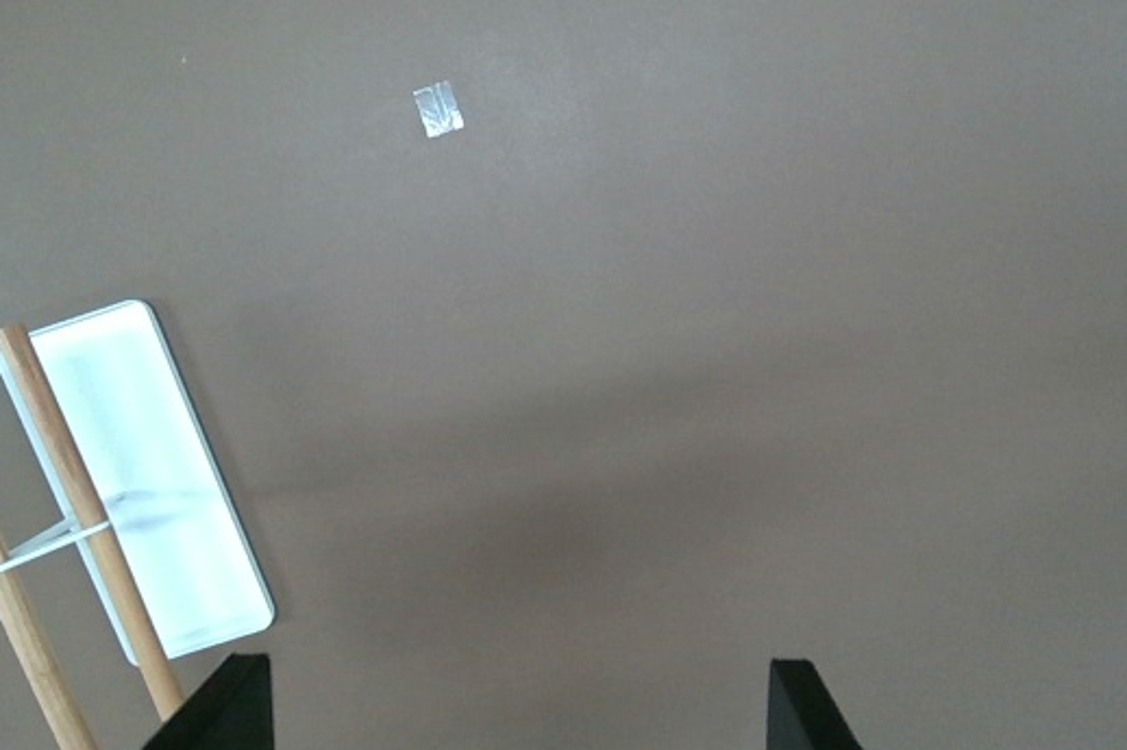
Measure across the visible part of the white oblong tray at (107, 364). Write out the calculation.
Physical size ≈ 24.0 cm
Opposite edges: (87, 313), (222, 641)
Size in the image = √((222 - 87)² + (641 - 313)²) = 355 px
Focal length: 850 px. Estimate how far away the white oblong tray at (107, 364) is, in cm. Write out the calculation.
Depth = focal length × physical size / size in the image = 850 × 24.0 / 355 = 57.5 cm
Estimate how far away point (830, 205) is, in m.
0.552
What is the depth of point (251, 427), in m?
0.565
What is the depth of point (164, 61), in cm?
52.4
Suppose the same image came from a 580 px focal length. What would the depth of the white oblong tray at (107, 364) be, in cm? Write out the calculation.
Depth = focal length × physical size / size in the image = 580 × 24.0 / 355 = 39.2 cm
